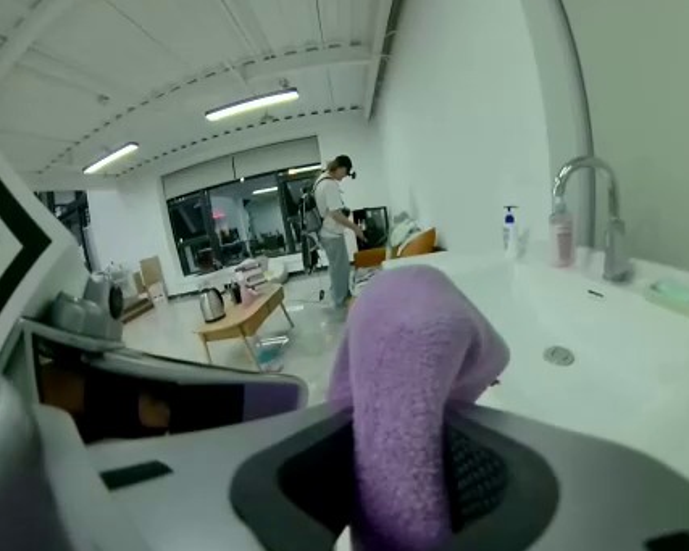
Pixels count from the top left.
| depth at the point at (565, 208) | 40.6 cm |
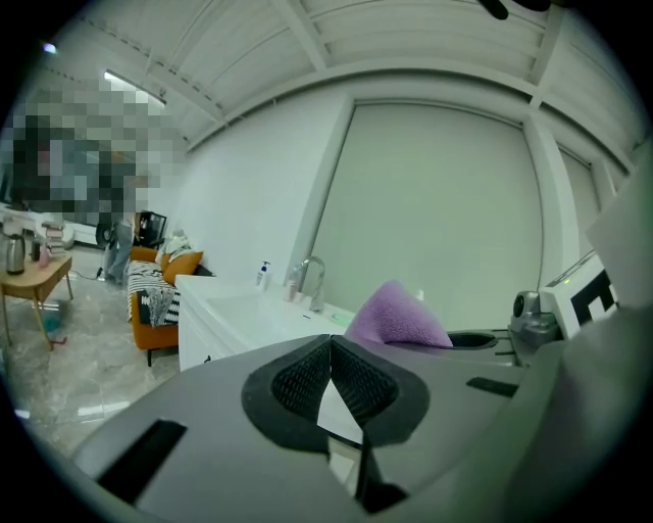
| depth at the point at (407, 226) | 82.5 cm |
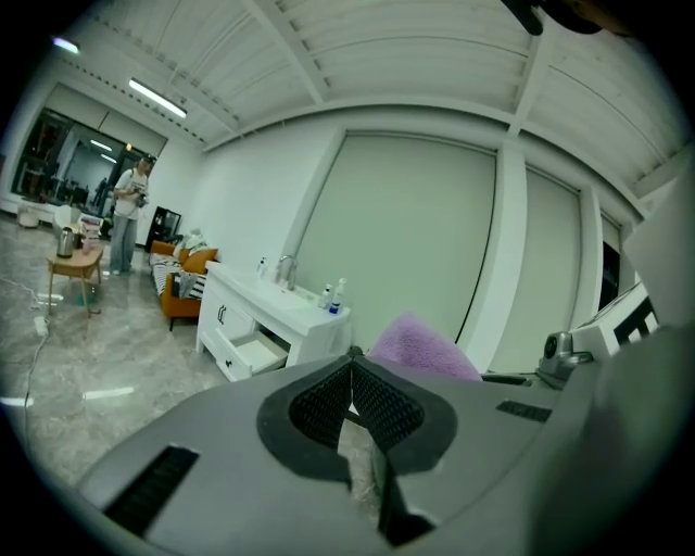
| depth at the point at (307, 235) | 150.8 cm |
